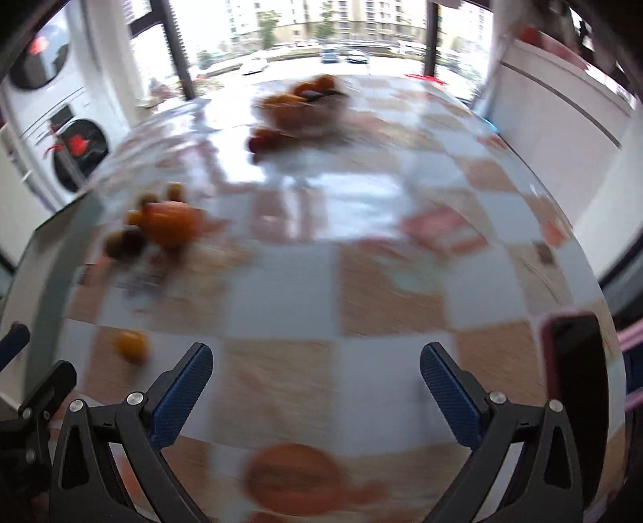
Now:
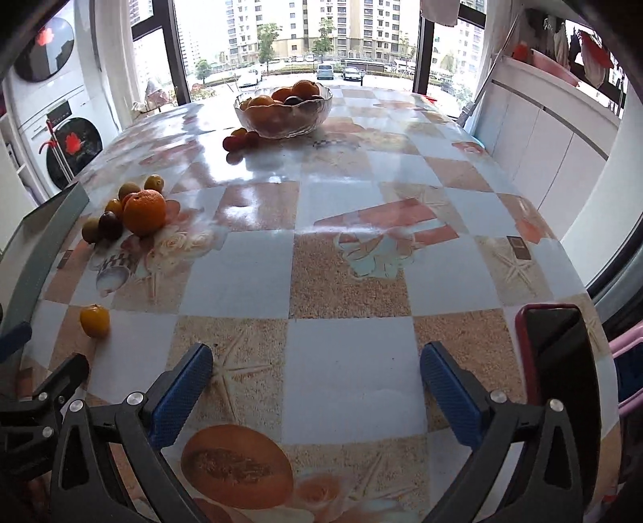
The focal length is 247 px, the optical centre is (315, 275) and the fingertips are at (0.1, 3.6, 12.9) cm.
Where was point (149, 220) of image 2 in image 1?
[178, 234]
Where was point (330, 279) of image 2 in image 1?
[370, 294]
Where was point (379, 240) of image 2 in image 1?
[414, 251]
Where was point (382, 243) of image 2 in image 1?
[417, 253]
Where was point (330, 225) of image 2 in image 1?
[366, 235]
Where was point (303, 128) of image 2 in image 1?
[326, 125]
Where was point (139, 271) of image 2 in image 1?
[171, 289]
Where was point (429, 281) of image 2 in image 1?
[463, 292]
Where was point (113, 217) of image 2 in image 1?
[138, 232]
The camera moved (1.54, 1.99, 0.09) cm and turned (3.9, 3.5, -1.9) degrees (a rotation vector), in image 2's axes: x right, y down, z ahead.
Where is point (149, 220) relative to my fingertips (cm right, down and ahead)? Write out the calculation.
In image 1: (178, 234)
Lens distortion: too large to triangulate
Depth by eye ≈ 16.1 cm
Right of the camera ≈ -13.1 cm
Down from the camera ≈ -4.4 cm
Offset = (right, down, depth) - fingertips = (-13.1, -4.4, 16.1) - (0.1, 3.6, 12.9) = (-13.2, -8.0, 3.2) cm
Between the fingers? no
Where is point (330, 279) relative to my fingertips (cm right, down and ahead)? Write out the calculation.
In image 1: (370, 294)
Lens distortion: small
Without the rotation = (370, 294) rotated by (-3.9, -3.5, 1.9) degrees = (354, 312)
Shift in y = 312 - 279 = 33 px
Pixels from centre = 312 - 275 = 37 px
Depth = (focal length * move down - pixels from centre * move ahead) / shift = (247 * 1.99 - 37 * 0.09) / 33 = (491.53 - 3.33) / 33 = 488.2 / 33 = 14.8 cm
Right of the camera = (x - centre x) * depth / focal length = (330 - 315) * 14.8 / 247 = 0.9 cm
Down from the camera = (y - centre y) * depth / focal length = (279 - 275) * 14.8 / 247 = 0.2 cm
Offset = (right, down, depth) - fingertips = (0.9, 0.2, 14.8) - (0.1, 3.6, 12.9) = (0.8, -3.4, 1.9) cm
Between the fingers? no
